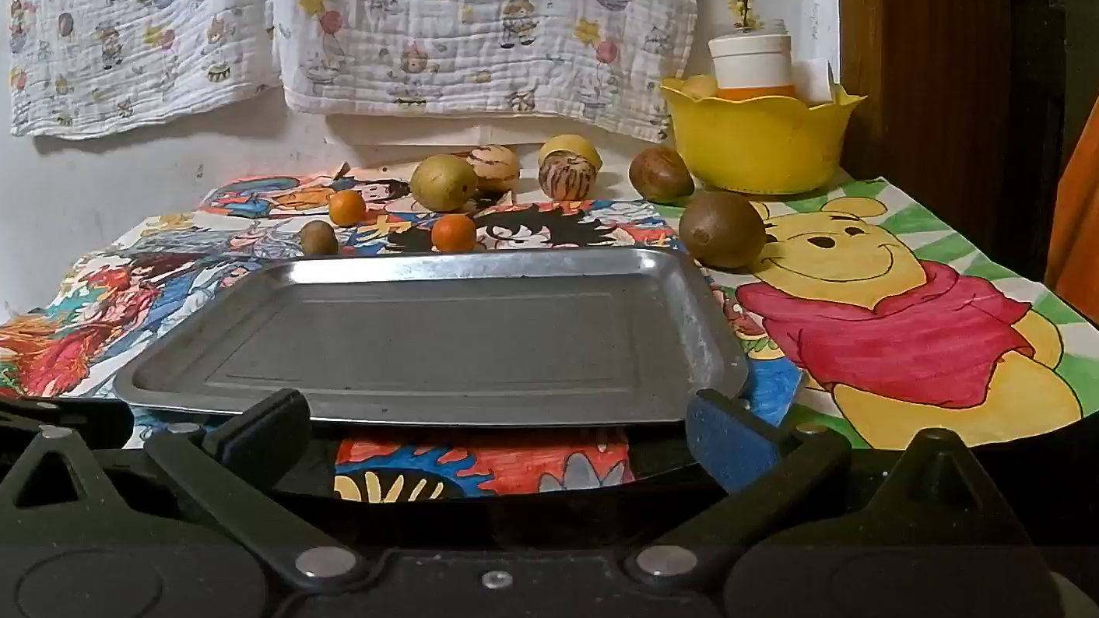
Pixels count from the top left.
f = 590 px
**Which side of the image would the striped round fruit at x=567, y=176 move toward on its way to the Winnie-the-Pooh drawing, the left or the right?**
right

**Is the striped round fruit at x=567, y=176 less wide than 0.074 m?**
yes

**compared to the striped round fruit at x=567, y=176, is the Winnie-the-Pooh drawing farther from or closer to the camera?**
closer

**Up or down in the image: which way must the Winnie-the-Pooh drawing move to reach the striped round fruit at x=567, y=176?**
up

